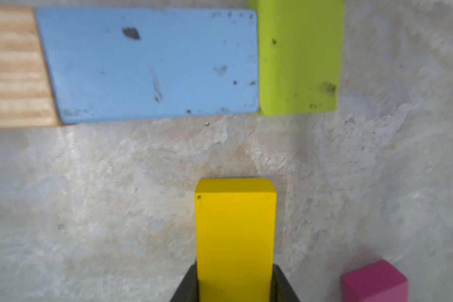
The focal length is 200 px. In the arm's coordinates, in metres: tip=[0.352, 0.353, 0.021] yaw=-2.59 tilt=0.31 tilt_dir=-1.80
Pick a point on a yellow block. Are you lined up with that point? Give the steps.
Yellow block: at (235, 230)
Going straight down, the gripper lands at: (239, 276)
Error right in the image ≈ -0.005 m
Error up in the image ≈ 0.029 m
Image right, in the arm's axes = (cos(yaw), sin(yaw)) = (cos(-2.59), sin(-2.59)) = (-0.852, -0.524)
Image up, in the arm's axes = (-sin(yaw), cos(yaw)) = (0.524, -0.852)
Move = error right · image right + error up · image up = -0.005 · (-0.852, -0.524) + 0.029 · (0.524, -0.852) = (0.019, -0.022) m
New position = tip + move = (0.352, 0.353) + (0.019, -0.022) = (0.371, 0.331) m
Distance to move = √(0.019² + (-0.022)²) = 0.029 m
Lined up (within 0.02 m)? 0.029 ≥ 0.02, so no
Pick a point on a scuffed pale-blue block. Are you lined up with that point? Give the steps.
Scuffed pale-blue block: at (150, 65)
Going straight down, the gripper lands at: (239, 276)
Error right in the image ≈ -0.031 m
Error up in the image ≈ 0.084 m
Image right, in the arm's axes = (cos(yaw), sin(yaw)) = (cos(-2.59), sin(-2.59)) = (-0.852, -0.524)
Image up, in the arm's axes = (-sin(yaw), cos(yaw)) = (0.524, -0.852)
Move = error right · image right + error up · image up = -0.031 · (-0.852, -0.524) + 0.084 · (0.524, -0.852) = (0.070, -0.055) m
New position = tip + move = (0.352, 0.353) + (0.070, -0.055) = (0.422, 0.298) m
Distance to move = √(0.070² + (-0.055)²) = 0.089 m
Lined up (within 0.02 m)? 0.089 ≥ 0.02, so no
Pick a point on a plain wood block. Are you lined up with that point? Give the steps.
Plain wood block: at (2, 68)
Going straight down, the gripper lands at: (239, 276)
Error right in the image ≈ -0.070 m
Error up in the image ≈ 0.082 m
Image right, in the arm's axes = (cos(yaw), sin(yaw)) = (cos(-2.59), sin(-2.59)) = (-0.852, -0.524)
Image up, in the arm's axes = (-sin(yaw), cos(yaw)) = (0.524, -0.852)
Move = error right · image right + error up · image up = -0.070 · (-0.852, -0.524) + 0.082 · (0.524, -0.852) = (0.103, -0.033) m
New position = tip + move = (0.352, 0.353) + (0.103, -0.033) = (0.455, 0.320) m
Distance to move = √(0.103² + (-0.033)²) = 0.108 m
Lined up (within 0.02 m)? 0.108 ≥ 0.02, so no
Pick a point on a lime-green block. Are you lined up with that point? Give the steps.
Lime-green block: at (299, 46)
Going straight down, the gripper lands at: (239, 276)
Error right in the image ≈ 0.018 m
Error up in the image ≈ 0.091 m
Image right, in the arm's axes = (cos(yaw), sin(yaw)) = (cos(-2.59), sin(-2.59)) = (-0.852, -0.524)
Image up, in the arm's axes = (-sin(yaw), cos(yaw)) = (0.524, -0.852)
Move = error right · image right + error up · image up = 0.018 · (-0.852, -0.524) + 0.091 · (0.524, -0.852) = (0.032, -0.087) m
New position = tip + move = (0.352, 0.353) + (0.032, -0.087) = (0.384, 0.266) m
Distance to move = √(0.032² + (-0.087)²) = 0.093 m
Lined up (within 0.02 m)? 0.093 ≥ 0.02, so no
